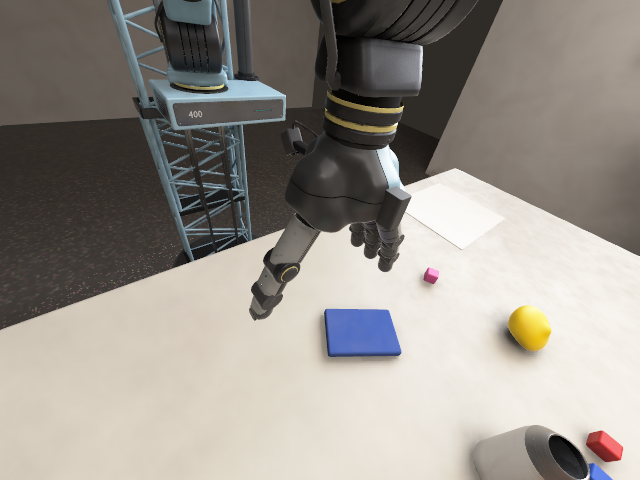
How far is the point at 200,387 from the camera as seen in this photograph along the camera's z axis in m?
0.413

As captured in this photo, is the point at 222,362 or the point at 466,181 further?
the point at 466,181

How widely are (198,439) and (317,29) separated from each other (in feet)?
17.868

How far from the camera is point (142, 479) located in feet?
1.073

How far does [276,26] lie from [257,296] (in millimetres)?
4912

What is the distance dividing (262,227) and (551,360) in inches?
71.99

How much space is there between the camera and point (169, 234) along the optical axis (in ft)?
6.016

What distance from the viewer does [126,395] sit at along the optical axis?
392mm

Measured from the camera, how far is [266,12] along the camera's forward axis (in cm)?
359.4

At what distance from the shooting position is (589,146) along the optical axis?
2047 millimetres

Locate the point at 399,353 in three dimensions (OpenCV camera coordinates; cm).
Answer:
(15.9, 22.7, 48.6)

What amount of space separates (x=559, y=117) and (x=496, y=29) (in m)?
1.002

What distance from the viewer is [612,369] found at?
53.6 centimetres

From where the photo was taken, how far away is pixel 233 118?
73.6cm

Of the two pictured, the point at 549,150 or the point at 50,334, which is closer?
the point at 50,334

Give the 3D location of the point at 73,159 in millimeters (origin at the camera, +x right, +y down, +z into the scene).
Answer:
(-2451, -800, 2419)

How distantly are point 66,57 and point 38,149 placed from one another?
116.2cm

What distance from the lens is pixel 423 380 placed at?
0.468 meters

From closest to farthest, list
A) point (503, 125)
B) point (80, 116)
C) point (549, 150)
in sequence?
point (549, 150), point (503, 125), point (80, 116)

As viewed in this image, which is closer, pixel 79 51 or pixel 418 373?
pixel 418 373

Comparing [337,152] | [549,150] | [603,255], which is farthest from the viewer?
[549,150]

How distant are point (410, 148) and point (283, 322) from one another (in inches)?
159.98

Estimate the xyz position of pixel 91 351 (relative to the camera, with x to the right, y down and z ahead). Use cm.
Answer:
(-40.6, 19.8, 43.2)
